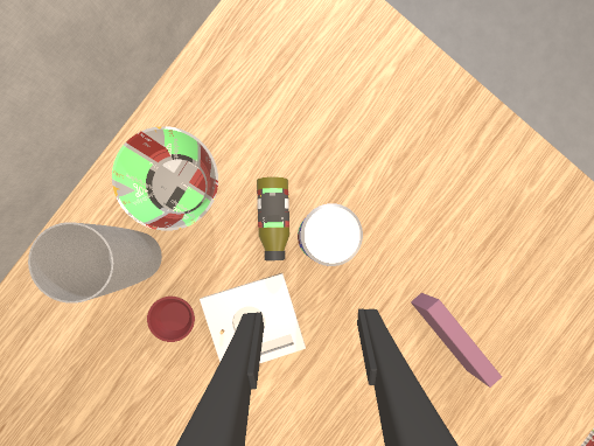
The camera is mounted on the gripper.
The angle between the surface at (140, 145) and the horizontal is 68°.
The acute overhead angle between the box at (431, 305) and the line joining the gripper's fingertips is 52°.
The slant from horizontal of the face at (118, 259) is 89°.
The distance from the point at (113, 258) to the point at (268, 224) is 18.6 centimetres.
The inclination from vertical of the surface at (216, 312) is 90°.
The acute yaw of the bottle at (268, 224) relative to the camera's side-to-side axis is 88°.
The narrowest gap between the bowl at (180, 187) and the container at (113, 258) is 1.3 centimetres.
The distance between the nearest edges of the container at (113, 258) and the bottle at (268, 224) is 14.1 centimetres.
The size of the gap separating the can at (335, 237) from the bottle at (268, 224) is 1.2 centimetres.
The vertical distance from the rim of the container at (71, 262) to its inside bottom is 13.6 centimetres.
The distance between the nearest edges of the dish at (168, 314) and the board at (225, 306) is 1.2 centimetres.
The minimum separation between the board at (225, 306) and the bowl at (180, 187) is 10.6 centimetres.
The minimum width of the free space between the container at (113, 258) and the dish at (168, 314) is 3.3 centimetres.
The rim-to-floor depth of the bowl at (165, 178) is 5.2 centimetres.
